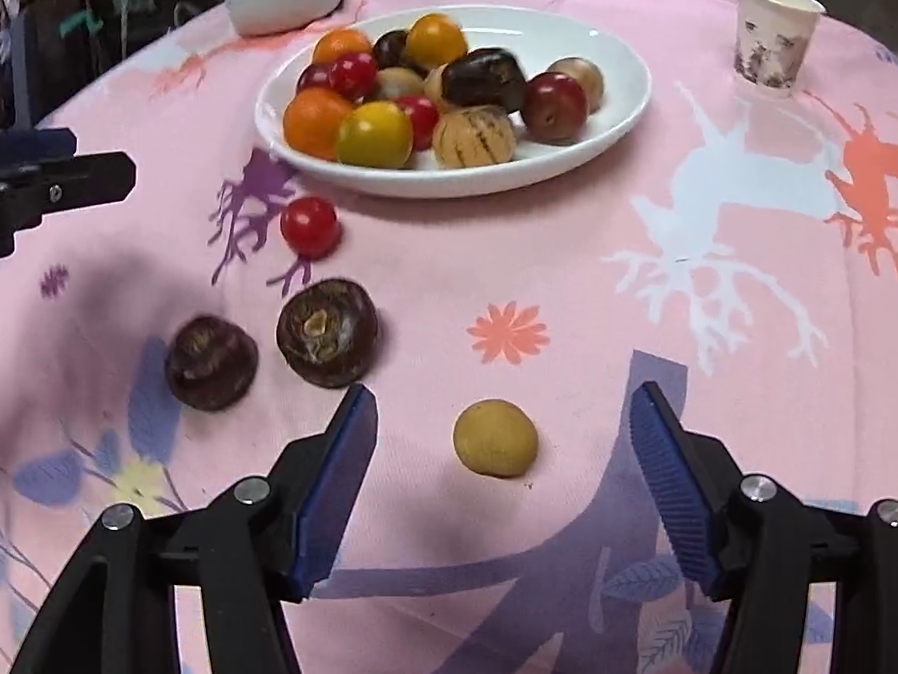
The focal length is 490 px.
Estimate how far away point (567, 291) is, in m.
0.21
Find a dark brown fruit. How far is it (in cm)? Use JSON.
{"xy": [328, 327], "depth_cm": 17.6}
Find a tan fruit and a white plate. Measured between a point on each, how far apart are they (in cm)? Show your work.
Tan fruit: pixel (479, 135), depth: about 22.7 cm
White plate: pixel (541, 38), depth: about 36.2 cm
Difference across the image: about 12.7 cm
Depth difference = 36.2 - 22.7 = 13.5 cm
Straight-line distance = sqrt(difference across the image^2 + depth difference^2) = sqrt(12.7^2 + 13.5^2) = 18.5 cm
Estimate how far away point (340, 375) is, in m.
0.17
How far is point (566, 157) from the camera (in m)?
0.22
